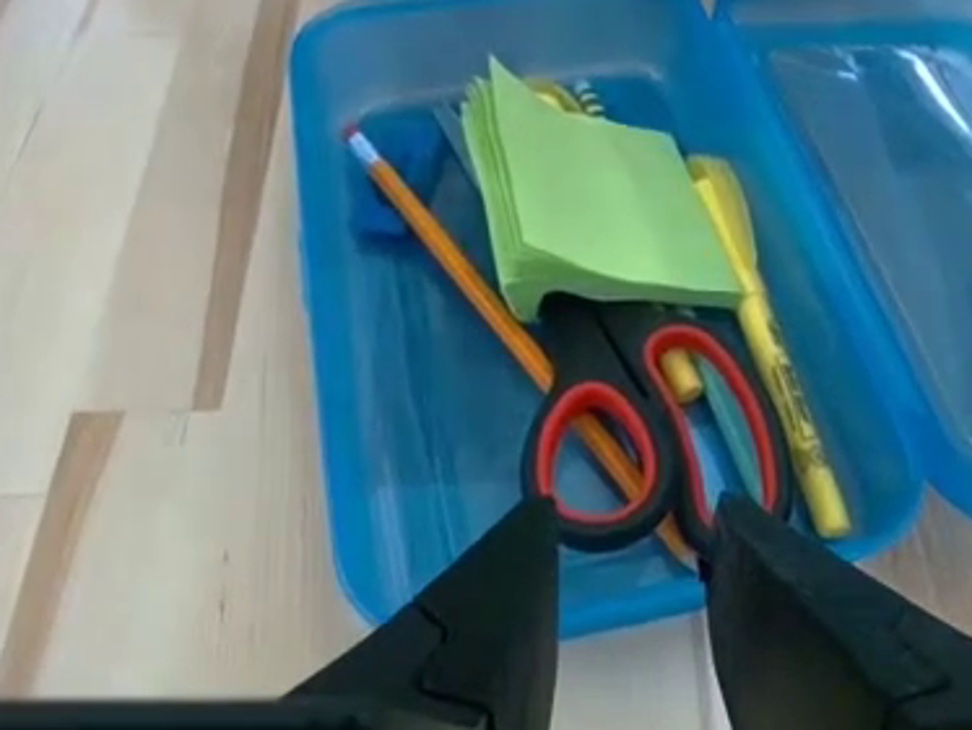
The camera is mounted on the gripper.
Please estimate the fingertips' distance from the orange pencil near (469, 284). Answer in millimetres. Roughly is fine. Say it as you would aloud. one hundred sixty-four millimetres
